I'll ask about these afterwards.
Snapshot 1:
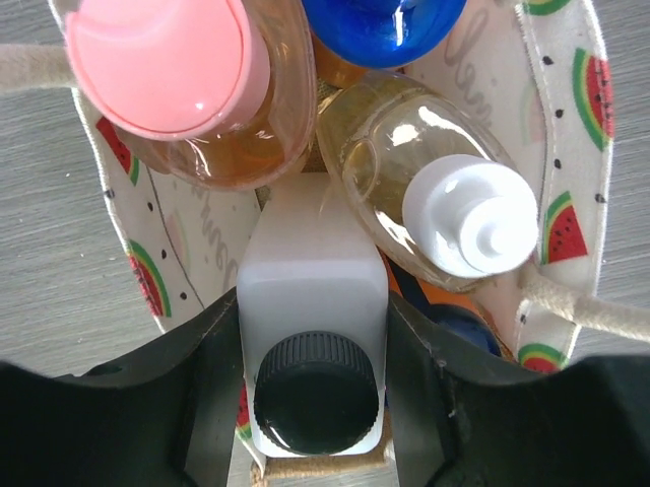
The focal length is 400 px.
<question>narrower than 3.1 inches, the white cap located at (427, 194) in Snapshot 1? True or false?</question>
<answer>True.</answer>
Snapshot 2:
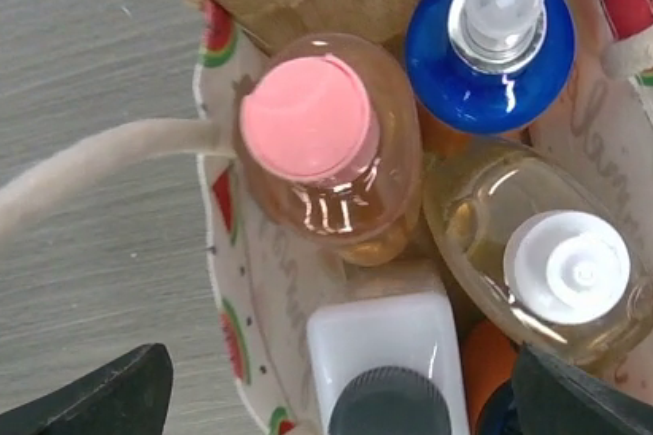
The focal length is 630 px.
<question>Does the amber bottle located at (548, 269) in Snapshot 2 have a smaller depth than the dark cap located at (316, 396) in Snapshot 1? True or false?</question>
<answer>False.</answer>
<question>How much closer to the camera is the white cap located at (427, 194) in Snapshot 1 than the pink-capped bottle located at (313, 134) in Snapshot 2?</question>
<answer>1.7 inches.</answer>
